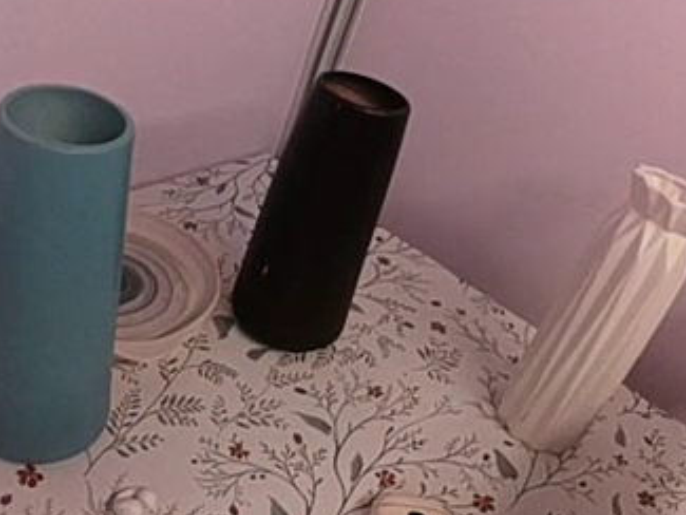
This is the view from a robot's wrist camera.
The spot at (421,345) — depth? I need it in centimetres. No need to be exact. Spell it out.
Sixty-four centimetres
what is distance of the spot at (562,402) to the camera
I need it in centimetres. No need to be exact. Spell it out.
Fifty-four centimetres
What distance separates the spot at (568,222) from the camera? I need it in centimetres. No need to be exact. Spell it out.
Seventy-three centimetres
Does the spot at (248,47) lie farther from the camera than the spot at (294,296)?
Yes
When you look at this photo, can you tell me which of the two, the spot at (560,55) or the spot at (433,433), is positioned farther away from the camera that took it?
The spot at (560,55)
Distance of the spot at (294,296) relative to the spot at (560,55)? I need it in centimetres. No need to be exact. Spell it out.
Thirty-seven centimetres
